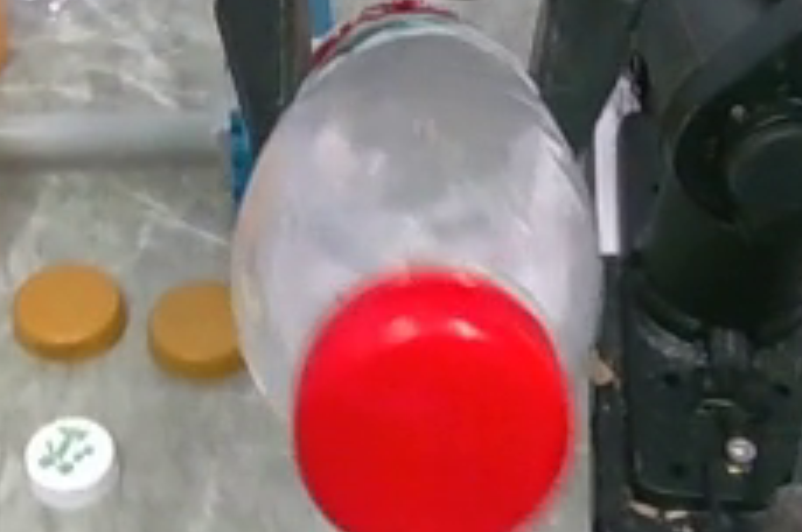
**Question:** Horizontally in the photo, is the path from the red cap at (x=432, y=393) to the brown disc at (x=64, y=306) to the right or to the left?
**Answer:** left

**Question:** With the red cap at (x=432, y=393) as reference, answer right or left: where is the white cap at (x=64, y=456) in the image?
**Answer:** left

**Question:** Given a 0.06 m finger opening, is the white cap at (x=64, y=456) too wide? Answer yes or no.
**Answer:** No.

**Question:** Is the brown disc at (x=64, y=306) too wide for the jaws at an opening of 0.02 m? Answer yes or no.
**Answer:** Yes.

